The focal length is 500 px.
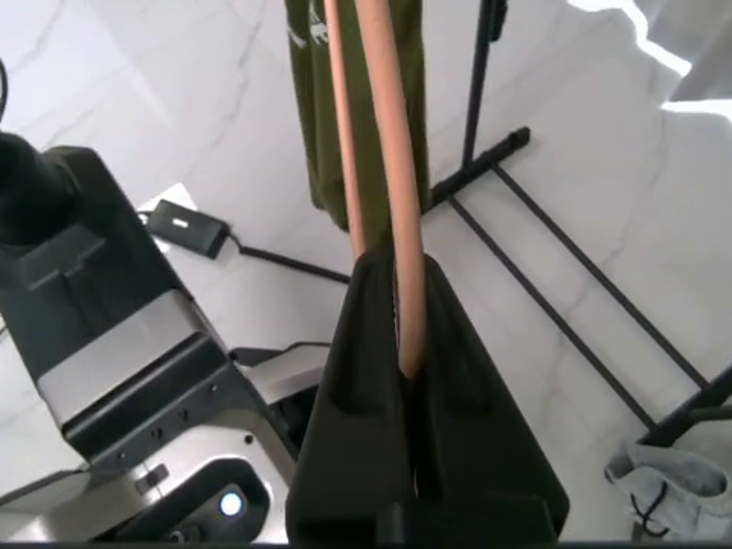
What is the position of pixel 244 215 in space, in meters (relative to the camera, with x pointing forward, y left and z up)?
(1.296, 0.323, 0.156)

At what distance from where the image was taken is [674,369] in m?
1.06

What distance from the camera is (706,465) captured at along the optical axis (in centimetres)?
59.0

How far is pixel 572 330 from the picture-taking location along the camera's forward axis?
1.11 meters

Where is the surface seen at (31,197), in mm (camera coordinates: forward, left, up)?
(418, 294, 68)

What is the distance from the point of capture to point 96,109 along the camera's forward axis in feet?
4.82

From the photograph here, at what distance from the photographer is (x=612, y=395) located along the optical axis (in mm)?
1060

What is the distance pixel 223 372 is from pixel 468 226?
0.90 meters

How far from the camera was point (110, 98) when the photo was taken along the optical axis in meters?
1.48

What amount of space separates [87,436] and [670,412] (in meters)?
1.08

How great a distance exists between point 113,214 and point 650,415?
1.07m

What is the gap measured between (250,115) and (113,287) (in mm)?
1082

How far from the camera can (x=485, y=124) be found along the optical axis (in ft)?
4.30

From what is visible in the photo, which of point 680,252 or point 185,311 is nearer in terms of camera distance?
point 185,311

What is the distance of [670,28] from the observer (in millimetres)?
1243

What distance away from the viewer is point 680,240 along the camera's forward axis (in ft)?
3.78

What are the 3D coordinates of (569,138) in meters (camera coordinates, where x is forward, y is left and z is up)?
(1.270, -0.522, 0.351)

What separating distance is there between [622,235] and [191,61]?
1327mm

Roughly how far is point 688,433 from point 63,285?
1150mm

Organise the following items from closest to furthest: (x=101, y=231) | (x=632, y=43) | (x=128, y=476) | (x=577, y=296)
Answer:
1. (x=128, y=476)
2. (x=101, y=231)
3. (x=577, y=296)
4. (x=632, y=43)

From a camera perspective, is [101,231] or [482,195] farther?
[482,195]

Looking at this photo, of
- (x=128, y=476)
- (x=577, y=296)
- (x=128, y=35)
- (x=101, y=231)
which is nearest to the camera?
(x=128, y=476)

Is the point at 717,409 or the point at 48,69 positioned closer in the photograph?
the point at 717,409
